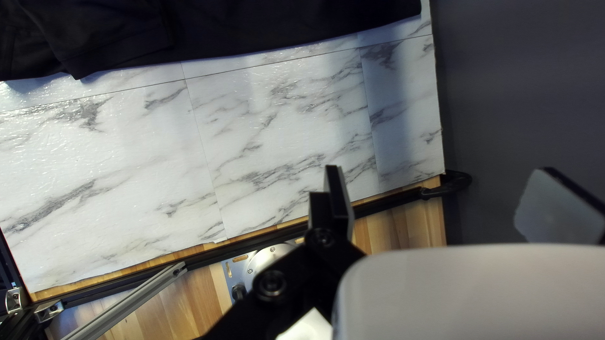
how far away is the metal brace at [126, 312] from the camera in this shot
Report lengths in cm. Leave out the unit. 45
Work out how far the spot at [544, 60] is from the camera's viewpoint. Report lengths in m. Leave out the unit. 0.50
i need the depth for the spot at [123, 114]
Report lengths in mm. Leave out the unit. 503
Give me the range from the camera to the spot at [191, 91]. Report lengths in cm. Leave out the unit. 52
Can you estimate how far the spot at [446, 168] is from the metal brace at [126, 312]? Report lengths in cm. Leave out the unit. 63
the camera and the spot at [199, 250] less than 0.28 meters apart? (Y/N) N.
